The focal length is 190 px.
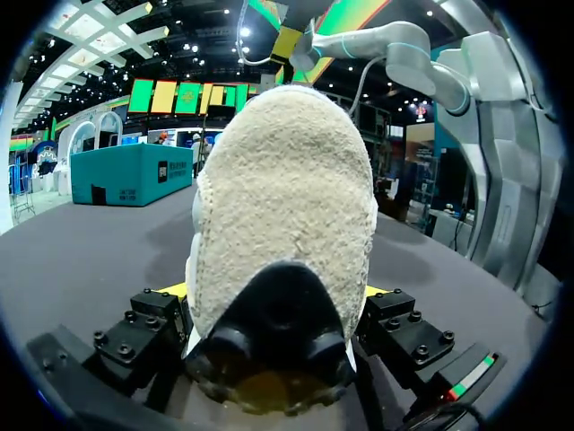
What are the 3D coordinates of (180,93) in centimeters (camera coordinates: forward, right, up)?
(417.8, -296.2, 357.1)

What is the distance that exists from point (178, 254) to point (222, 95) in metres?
2.980

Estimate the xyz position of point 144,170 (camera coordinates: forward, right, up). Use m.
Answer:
(0.327, -0.296, 0.098)

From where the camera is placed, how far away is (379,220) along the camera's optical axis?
0.417m

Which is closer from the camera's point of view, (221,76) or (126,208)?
(126,208)

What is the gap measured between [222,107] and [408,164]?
2.882 metres

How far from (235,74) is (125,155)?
587.0 cm

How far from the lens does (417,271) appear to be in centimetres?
18.3

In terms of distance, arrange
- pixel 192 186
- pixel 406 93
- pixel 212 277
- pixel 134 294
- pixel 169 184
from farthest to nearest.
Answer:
1. pixel 406 93
2. pixel 192 186
3. pixel 169 184
4. pixel 134 294
5. pixel 212 277

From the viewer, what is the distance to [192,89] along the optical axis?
4220 mm

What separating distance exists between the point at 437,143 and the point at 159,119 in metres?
6.340

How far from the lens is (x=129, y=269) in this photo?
13.5 cm

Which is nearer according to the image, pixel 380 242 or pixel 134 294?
pixel 134 294

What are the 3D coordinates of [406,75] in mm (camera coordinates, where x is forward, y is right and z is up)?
(285, 300, 333)

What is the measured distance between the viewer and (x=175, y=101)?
420.7 cm

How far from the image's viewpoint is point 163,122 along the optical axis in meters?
4.313

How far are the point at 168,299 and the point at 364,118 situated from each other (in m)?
2.838

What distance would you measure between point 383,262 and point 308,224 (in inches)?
7.91

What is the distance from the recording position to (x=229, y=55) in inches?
154.09

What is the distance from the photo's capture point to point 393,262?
0.679 feet

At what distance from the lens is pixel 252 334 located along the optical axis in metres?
0.045

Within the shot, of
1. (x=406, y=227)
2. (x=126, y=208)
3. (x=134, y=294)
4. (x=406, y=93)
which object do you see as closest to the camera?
(x=134, y=294)
